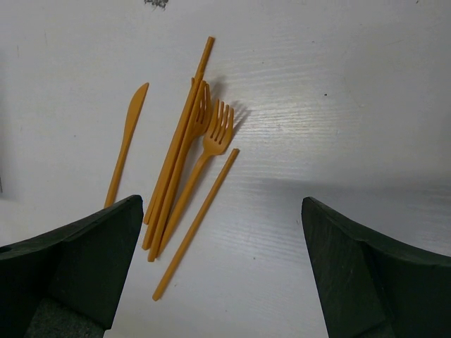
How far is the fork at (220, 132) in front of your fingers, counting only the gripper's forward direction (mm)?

I'd say 88 mm.

